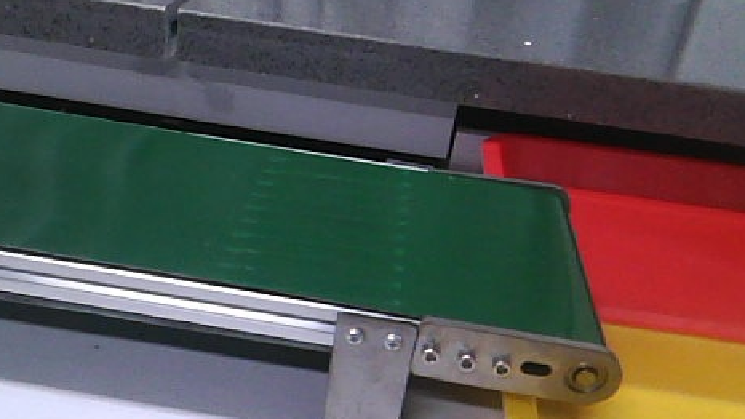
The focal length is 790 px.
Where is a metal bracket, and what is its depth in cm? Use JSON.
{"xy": [373, 349], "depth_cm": 32.5}
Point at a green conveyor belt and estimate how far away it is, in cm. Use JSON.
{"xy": [341, 231], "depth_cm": 37.4}
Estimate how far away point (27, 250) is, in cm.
33.3
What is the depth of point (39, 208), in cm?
36.3
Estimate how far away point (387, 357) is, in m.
0.33
